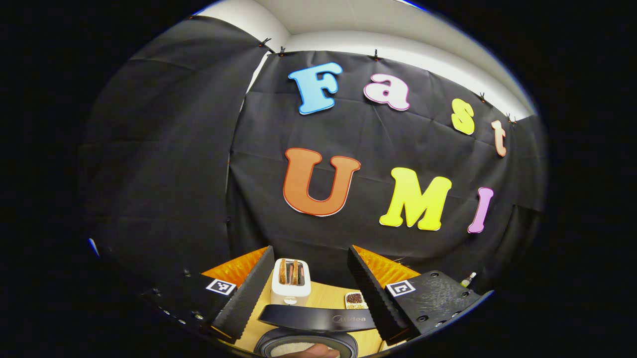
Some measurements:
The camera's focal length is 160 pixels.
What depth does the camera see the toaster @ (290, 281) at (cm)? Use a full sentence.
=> Looking through the camera, the toaster @ (290, 281) is about 38.2 cm away.
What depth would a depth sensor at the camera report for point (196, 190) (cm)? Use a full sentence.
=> The depth of point (196, 190) is 53.0 cm.
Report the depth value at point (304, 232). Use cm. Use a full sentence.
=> The depth of point (304, 232) is 62.5 cm.
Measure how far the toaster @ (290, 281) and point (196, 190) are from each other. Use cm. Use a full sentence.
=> The real-world distance between the toaster @ (290, 281) and point (196, 190) is approximately 54.0 cm.
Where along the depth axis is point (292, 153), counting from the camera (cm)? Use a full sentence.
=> Relative to the camera, point (292, 153) sits at a depth of 64.0 cm.
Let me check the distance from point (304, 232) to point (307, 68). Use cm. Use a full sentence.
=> The straight-line distance between point (304, 232) and point (307, 68) is 89.7 cm.
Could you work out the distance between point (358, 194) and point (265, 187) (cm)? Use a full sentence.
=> The segment joining point (358, 194) and point (265, 187) has a length of 38.6 cm.
